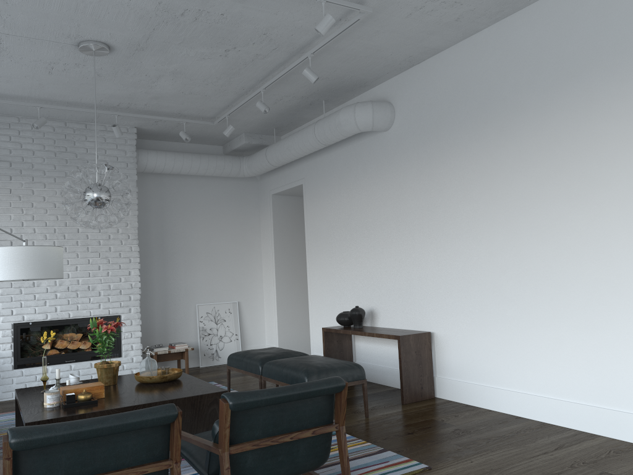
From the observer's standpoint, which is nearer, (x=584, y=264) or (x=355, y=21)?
(x=584, y=264)

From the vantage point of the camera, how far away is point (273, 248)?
8.14 m

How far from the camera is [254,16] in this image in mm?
4242

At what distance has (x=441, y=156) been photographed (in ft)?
16.8

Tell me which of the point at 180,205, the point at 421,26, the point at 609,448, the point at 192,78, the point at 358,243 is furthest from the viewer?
the point at 180,205

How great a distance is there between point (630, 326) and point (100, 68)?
4.86 meters

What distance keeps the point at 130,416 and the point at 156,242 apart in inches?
224

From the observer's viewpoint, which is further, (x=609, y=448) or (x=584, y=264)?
(x=584, y=264)

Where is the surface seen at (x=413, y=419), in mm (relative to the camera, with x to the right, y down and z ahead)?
(790, 1477, 4449)

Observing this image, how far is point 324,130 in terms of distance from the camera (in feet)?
19.9

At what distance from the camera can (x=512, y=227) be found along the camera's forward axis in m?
4.43

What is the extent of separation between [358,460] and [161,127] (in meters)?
5.13

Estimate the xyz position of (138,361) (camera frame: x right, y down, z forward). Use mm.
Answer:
(-2213, 1538, 6802)

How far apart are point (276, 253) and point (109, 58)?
3.94 m

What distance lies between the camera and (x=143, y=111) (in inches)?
252

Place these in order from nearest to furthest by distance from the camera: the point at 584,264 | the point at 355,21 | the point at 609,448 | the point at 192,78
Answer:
the point at 609,448 < the point at 584,264 < the point at 355,21 < the point at 192,78

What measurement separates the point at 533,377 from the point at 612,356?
0.69 meters

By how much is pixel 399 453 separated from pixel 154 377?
1.99m

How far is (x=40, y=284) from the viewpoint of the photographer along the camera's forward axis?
6.33 metres

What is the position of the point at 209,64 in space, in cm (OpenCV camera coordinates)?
(-100, -162, 514)

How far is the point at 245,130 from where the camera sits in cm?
746

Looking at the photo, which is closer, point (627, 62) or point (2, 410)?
point (627, 62)

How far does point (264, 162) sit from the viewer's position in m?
7.42
